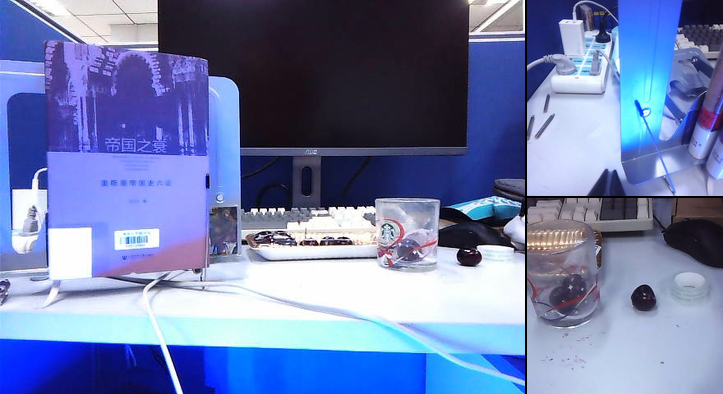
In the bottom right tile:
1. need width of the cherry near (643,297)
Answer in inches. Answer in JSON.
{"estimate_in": 1.1}
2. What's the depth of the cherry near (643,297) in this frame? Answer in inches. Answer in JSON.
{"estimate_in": 12.6}
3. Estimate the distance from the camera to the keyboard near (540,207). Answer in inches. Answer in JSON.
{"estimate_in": 18.6}
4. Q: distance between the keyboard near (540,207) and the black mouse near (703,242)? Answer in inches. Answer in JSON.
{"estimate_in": 10.6}
